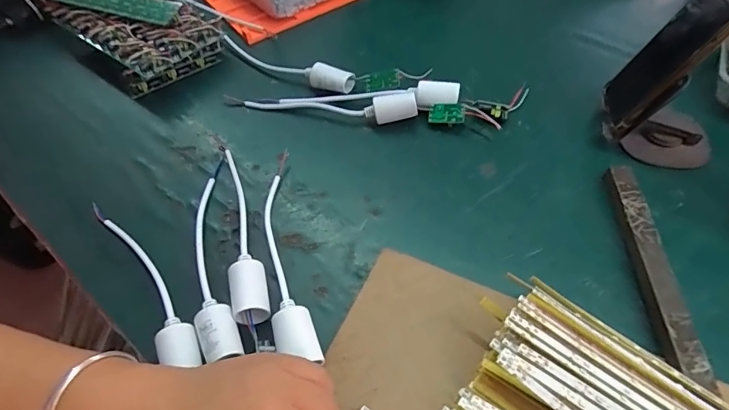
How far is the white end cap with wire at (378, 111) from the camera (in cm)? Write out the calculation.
Opposite edges: (228, 104), (416, 99)
Real size ≈ 19.4 cm
Size in the image = √((416 − 228)² + (104 − 99)²) = 188 px
Focal length ≈ 450 px
Depth = focal length × real size / size in the image = 450 × 19.4 / 188 = 46.4 cm
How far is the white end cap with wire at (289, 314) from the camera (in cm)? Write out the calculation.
Opposite edges: (281, 154), (319, 364)
Real size ≈ 17.6 cm
Size in the image = √((319 − 281)² + (364 − 154)²) = 213 px
Depth = focal length × real size / size in the image = 450 × 17.6 / 213 = 37.2 cm
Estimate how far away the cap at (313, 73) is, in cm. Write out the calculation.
Opposite edges: (228, 45), (355, 83)
Real size ≈ 15.3 cm
Size in the image = √((355 − 228)² + (83 − 45)²) = 133 px
Depth = focal length × real size / size in the image = 450 × 15.3 / 133 = 51.8 cm
